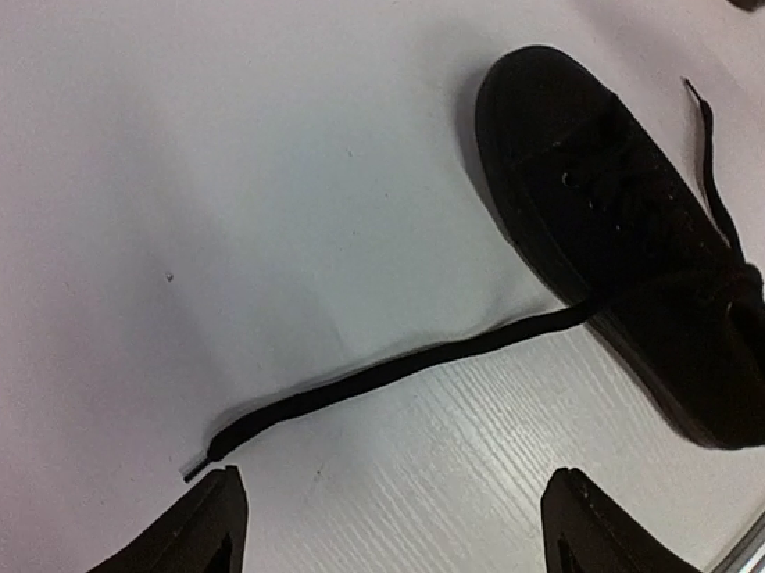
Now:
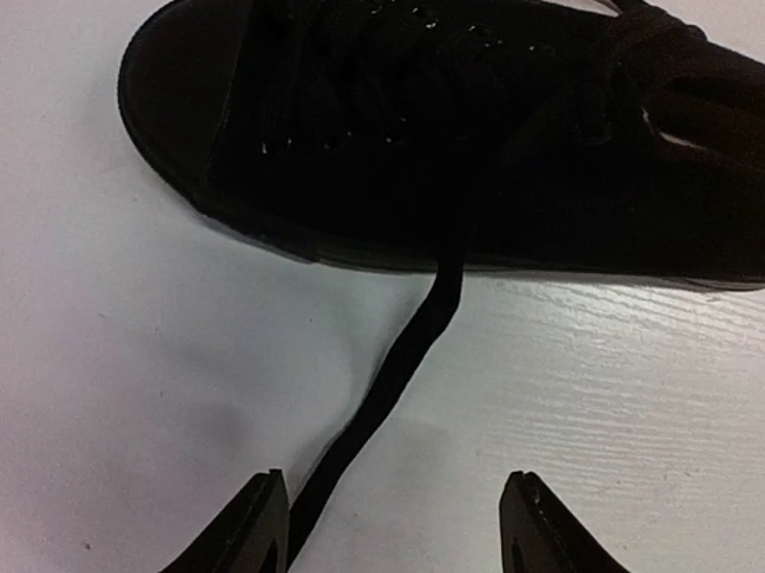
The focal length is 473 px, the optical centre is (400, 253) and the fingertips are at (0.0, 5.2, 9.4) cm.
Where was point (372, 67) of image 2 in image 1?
[640, 192]
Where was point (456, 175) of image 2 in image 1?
[631, 268]
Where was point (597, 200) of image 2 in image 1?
[671, 324]
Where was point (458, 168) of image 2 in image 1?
[635, 266]
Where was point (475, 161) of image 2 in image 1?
[645, 269]
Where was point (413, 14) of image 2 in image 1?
[669, 185]
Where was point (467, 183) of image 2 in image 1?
[633, 276]
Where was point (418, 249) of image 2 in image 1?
[589, 289]
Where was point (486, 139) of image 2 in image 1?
[658, 264]
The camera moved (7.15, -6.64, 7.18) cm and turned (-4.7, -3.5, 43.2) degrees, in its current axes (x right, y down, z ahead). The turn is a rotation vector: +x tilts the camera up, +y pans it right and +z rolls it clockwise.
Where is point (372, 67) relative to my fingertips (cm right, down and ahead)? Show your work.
Same point in image 1: (640, 192)
Lens distortion: too large to triangulate
Depth by eye ~ 11.1 cm
Right of the camera ~ -0.7 cm
Down from the camera ~ -4.6 cm
From the fingertips = (right, down, depth) - fingertips = (-0.7, -4.6, 11.1) - (0.0, 5.2, 9.4) = (-0.7, -9.8, 1.7) cm
Between the fingers? no
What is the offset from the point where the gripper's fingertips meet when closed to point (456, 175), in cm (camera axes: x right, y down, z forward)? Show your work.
Same point in image 1: (631, 268)
Lens distortion: too large to triangulate
Depth by eye ~ 11.4 cm
Right of the camera = (x - centre x) * depth / focal length = (456 - 400) * 11.4 / 473 = 1.3 cm
Down from the camera = (y - centre y) * depth / focal length = (175 - 253) * 11.4 / 473 = -1.9 cm
From the fingertips = (right, down, depth) - fingertips = (1.3, -1.9, 11.4) - (0.0, 5.2, 9.4) = (1.3, -7.1, 2.0) cm
Between the fingers? no
